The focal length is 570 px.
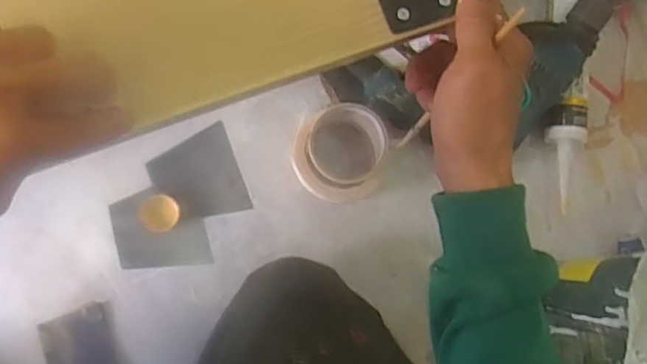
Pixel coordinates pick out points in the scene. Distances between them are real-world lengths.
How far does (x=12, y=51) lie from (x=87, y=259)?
0.464 m

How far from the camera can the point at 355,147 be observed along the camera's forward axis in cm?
68.7

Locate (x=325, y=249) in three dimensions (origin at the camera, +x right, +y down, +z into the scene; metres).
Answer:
(0.003, 0.079, 0.679)

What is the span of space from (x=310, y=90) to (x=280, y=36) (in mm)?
364

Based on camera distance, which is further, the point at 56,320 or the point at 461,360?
the point at 56,320

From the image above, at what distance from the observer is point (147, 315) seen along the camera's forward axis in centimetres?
66.7

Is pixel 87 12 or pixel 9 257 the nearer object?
pixel 87 12

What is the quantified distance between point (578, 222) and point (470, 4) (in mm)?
477

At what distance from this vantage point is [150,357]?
662 millimetres

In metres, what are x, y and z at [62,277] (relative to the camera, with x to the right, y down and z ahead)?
(-0.291, 0.106, 0.660)

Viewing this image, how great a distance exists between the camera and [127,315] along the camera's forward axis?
664 mm

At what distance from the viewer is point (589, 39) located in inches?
24.53

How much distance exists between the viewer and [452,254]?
34.5 centimetres

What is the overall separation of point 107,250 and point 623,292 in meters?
0.535

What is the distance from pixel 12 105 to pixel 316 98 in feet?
1.550

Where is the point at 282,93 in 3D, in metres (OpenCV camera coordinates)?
(-0.049, -0.106, 0.688)

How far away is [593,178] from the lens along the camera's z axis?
2.359ft

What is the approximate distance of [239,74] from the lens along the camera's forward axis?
1.075 feet

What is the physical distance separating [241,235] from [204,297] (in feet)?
0.265

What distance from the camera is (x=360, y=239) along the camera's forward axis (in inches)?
26.63
